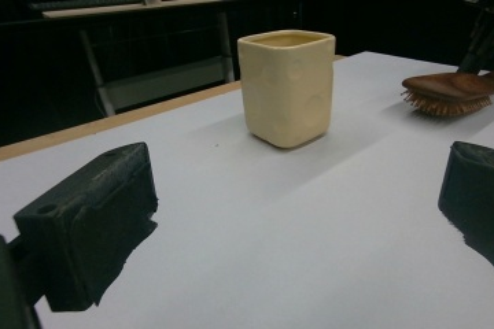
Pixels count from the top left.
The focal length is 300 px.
| camera-nearest of the wooden hairbrush and the cup at <286, 56> | the cup |
| distance the cup at <286, 56> to the wooden hairbrush at <443, 93> | 0.209 metres |
| the cup at <286, 56> width estimate | 0.097 metres |
